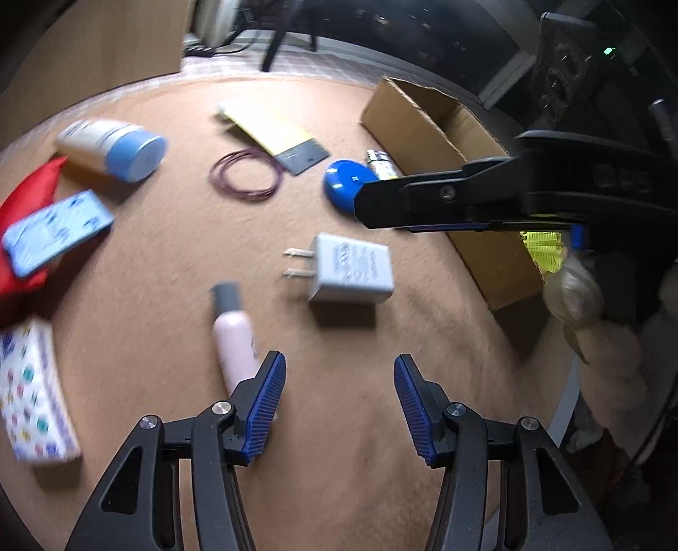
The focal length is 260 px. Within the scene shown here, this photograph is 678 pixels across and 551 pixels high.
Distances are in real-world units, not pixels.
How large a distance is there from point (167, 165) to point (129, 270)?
88 mm

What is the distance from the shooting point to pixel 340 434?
130 millimetres

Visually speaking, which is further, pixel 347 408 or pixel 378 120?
pixel 378 120

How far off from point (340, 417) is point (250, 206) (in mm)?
144

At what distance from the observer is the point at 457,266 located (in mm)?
221

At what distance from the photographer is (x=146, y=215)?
0.427ft

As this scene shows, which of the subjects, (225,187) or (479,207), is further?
(225,187)

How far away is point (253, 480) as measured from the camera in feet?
0.337

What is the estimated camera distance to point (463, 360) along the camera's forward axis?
184mm

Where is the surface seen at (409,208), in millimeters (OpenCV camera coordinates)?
(26, -30, 92)

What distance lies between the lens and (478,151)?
0.300 m

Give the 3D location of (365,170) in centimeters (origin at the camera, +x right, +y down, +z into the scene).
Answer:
(2.1, -9.9, 20.3)

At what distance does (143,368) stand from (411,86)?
36.0 cm

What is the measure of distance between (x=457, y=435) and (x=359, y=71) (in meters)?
0.526

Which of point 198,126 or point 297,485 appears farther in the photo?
point 198,126

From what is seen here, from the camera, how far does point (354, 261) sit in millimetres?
150

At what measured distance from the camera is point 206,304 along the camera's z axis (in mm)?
129
